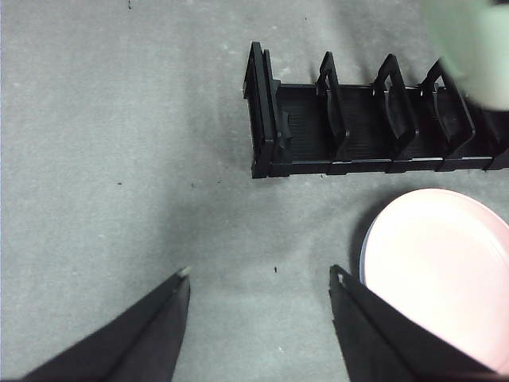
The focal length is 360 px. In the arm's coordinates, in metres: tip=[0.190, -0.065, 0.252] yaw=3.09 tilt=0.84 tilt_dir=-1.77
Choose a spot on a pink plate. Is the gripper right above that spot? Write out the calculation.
Pink plate: pixel (437, 246)
Going straight down, the gripper lands at: (222, 340)
Offset right in the image ≈ 0.232 m
Offset up in the image ≈ 0.097 m
Image right, in the arm's axes = (cos(yaw), sin(yaw)) = (cos(3.09), sin(3.09)) = (-0.999, 0.052)
Image up, in the arm's axes = (-sin(yaw), cos(yaw)) = (-0.052, -0.999)
Move = offset right × image right + offset up × image up = 0.232 × (-0.999, 0.052) + 0.097 × (-0.052, -0.999) = (-0.237, -0.085) m
New position = tip + move = (0.190, -0.065) + (-0.237, -0.085) = (-0.047, -0.150) m
Distance to move = √((-0.237)² + (-0.085)²) = 0.252 m
Lined up (within 0.02 m)? 0.252 ≥ 0.02, so no
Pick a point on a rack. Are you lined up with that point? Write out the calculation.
Rack: pixel (328, 126)
Going straight down, the gripper lands at: (222, 340)
Offset right in the image ≈ 0.110 m
Offset up in the image ≈ 0.226 m
Image right, in the arm's axes = (cos(yaw), sin(yaw)) = (cos(3.09), sin(3.09)) = (-0.999, 0.052)
Image up, in the arm's axes = (-sin(yaw), cos(yaw)) = (-0.052, -0.999)
Move = offset right × image right + offset up × image up = 0.110 × (-0.999, 0.052) + 0.226 × (-0.052, -0.999) = (-0.122, -0.220) m
New position = tip + move = (0.190, -0.065) + (-0.122, -0.220) = (0.068, -0.285) m
Distance to move = √((-0.122)² + (-0.220)²) = 0.252 m
Lined up (within 0.02 m)? 0.252 ≥ 0.02, so no
